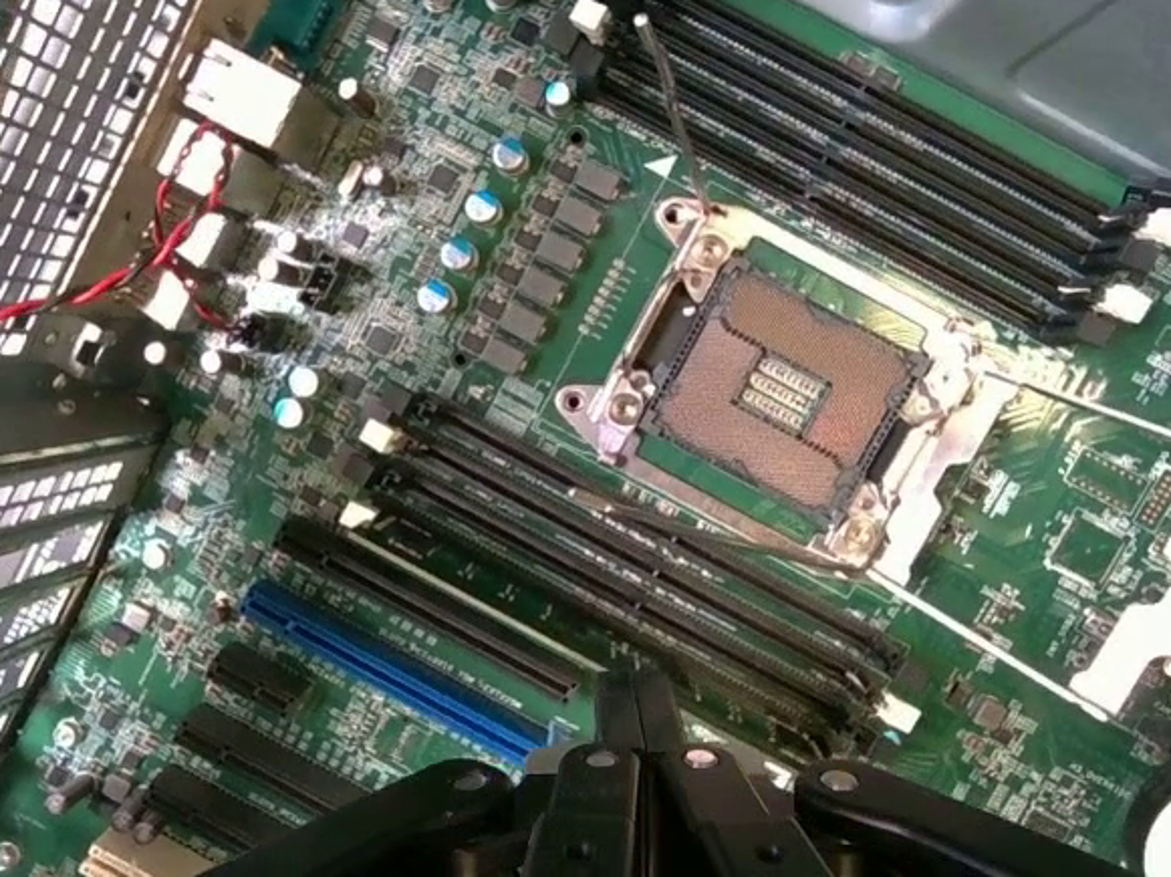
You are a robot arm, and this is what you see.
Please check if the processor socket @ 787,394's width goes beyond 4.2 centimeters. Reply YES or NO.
YES.
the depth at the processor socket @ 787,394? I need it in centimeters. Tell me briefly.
About 21.1 centimeters from the camera.
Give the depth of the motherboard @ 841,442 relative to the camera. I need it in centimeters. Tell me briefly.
About 21.0 centimeters.
